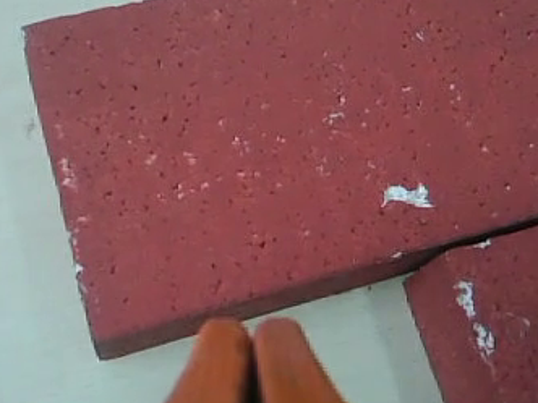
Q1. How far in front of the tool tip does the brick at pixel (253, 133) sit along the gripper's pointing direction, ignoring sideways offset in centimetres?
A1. About 17.0 cm.

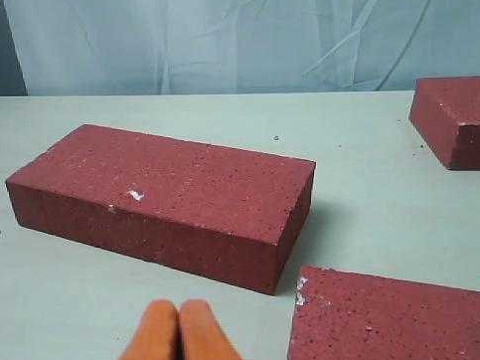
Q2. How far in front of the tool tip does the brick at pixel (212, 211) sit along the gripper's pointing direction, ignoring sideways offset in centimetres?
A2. About 24.0 cm.

